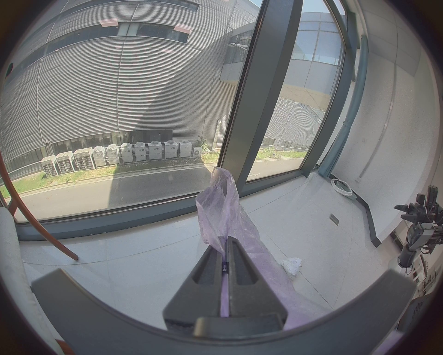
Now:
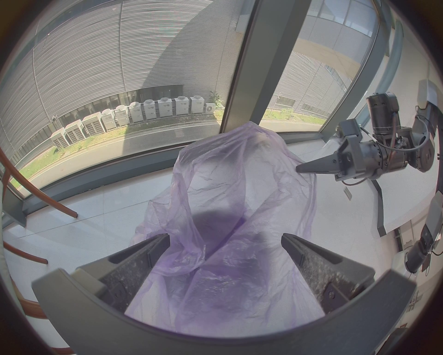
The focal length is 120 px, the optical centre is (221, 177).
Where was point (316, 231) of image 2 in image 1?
[312, 262]
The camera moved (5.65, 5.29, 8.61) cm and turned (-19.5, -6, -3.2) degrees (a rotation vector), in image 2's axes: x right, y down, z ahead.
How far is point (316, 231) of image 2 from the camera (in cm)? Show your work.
Match in image 1: (312, 262)
Lens distortion: too large to triangulate
Estimated depth ~ 49.5 cm
